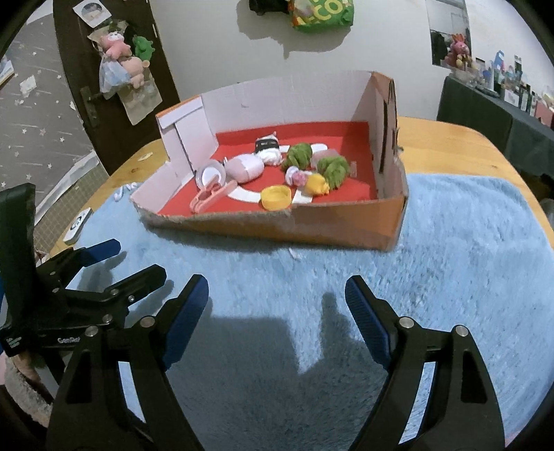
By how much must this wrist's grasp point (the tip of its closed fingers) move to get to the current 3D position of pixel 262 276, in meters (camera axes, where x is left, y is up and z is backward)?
(0.011, -0.007, -0.035)

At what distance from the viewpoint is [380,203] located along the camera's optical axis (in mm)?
115

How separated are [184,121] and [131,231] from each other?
0.179 metres

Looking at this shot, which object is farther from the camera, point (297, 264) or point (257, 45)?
point (257, 45)

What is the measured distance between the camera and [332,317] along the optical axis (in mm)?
129

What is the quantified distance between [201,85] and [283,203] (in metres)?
1.521

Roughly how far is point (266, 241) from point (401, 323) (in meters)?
0.132

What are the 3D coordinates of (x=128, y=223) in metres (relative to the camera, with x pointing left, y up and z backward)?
(0.220, -0.003, -0.265)

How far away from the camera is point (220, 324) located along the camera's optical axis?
0.460 ft

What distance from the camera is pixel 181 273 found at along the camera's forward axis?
182 mm

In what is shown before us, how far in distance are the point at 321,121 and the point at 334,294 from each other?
0.247 m

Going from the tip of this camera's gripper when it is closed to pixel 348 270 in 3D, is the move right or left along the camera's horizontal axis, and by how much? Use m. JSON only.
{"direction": "right", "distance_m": 0.053}

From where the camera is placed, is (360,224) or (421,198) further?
(421,198)

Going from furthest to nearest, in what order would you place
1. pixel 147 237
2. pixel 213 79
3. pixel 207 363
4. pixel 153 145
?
pixel 213 79
pixel 153 145
pixel 147 237
pixel 207 363

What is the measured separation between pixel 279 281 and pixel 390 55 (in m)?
1.311

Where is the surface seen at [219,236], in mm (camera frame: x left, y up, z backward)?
(55, -15, -204)

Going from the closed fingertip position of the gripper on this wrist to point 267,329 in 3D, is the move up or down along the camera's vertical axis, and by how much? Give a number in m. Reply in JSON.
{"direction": "down", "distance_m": 0.037}

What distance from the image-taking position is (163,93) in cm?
119.3

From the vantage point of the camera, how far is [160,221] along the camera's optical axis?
7.86 inches

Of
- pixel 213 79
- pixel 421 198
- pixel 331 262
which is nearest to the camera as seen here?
pixel 331 262

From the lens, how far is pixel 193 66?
44.97 inches

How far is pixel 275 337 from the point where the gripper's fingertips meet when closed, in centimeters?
4.0

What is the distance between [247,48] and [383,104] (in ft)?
4.206

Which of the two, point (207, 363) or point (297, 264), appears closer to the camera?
point (207, 363)

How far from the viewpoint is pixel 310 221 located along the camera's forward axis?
0.446 ft

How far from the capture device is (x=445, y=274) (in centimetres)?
12.2

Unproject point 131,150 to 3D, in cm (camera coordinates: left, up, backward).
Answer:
(89.8, 44.0, -105.5)
